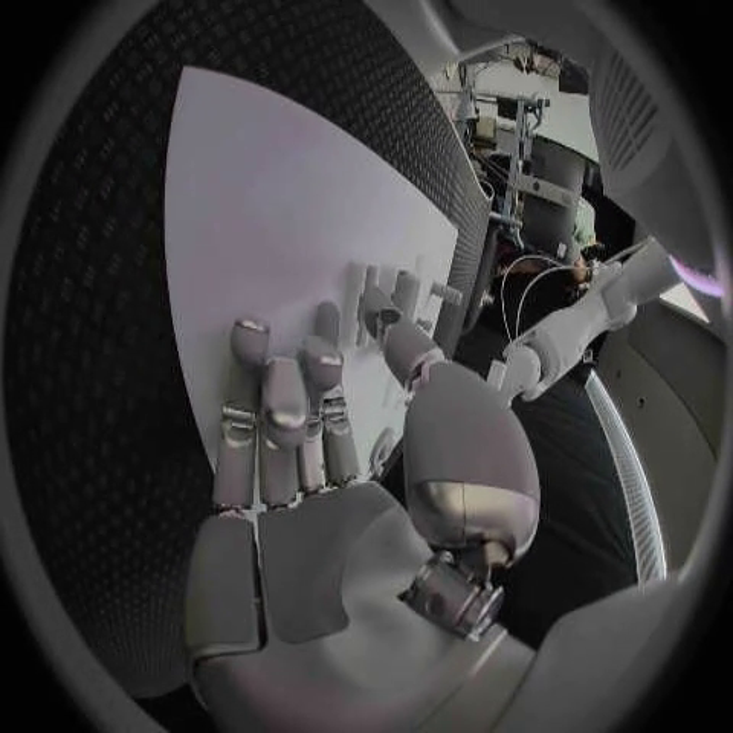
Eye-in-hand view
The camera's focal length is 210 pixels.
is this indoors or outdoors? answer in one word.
indoors

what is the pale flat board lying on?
a dark textured surface

If I'm looking through this camera, how far away is the white board near <292, 214>?
3.7 inches

The spot at <429, 303> — depth?
11.7 inches

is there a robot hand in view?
yes, there's a grey robot hand in view.

The white board near <292, 214> to the spot at <341, 184>, how far?
1.5 inches

Give the depth of the spot at <213, 293> relative to the camera.
3.0 inches

